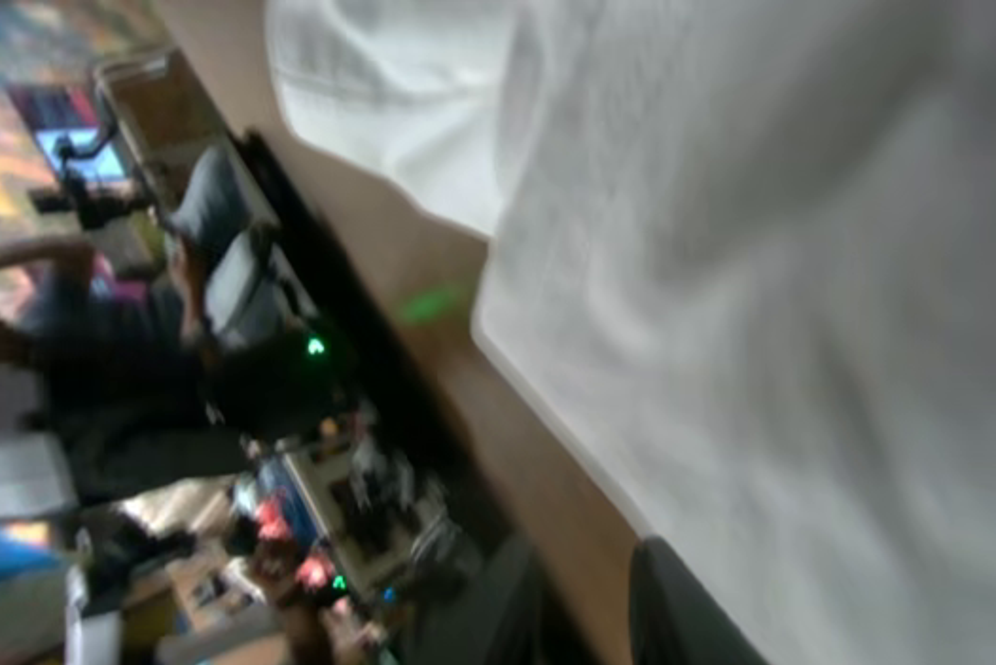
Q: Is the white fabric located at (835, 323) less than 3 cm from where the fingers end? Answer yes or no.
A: No
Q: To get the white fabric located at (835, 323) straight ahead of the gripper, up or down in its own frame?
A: Up
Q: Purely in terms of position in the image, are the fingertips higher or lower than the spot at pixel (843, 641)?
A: Higher
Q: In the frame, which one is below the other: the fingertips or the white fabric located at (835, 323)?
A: The fingertips
